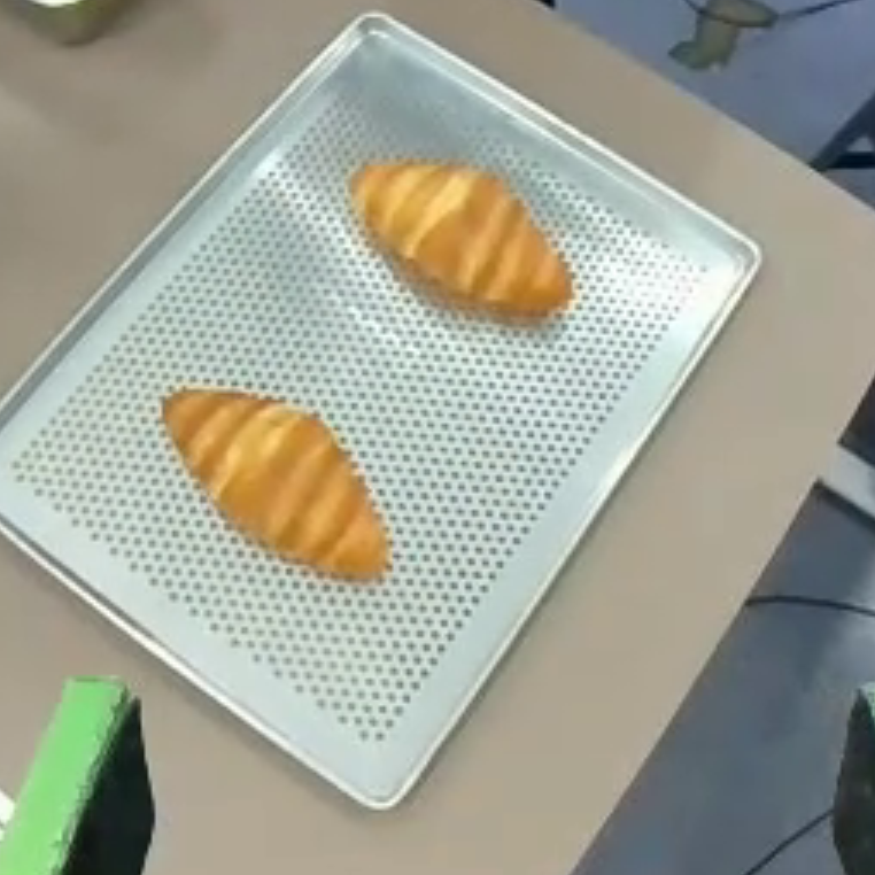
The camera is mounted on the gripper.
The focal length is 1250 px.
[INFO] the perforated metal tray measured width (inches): 12.1
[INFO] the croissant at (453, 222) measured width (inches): 2.8
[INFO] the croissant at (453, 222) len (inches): 5.0
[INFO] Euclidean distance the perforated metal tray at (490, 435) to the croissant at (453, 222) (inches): 4.8
